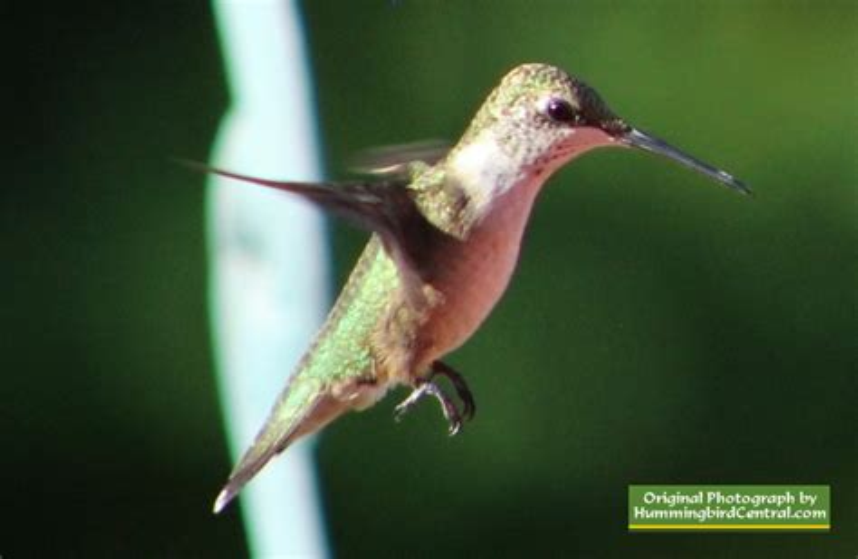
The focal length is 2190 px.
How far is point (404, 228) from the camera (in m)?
0.287
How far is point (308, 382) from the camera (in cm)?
31.1
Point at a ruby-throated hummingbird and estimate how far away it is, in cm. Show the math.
Location: (437, 254)
Edges: (214, 509), (583, 85)
Size in the image = √((583 − 214)² + (509 − 85)²) = 562 px
Real size ≈ 7.4 cm
Depth = focal length × real size ÷ size in the image = 2190 × 7.4 ÷ 562 = 28.8 cm
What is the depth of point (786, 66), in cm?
40.7
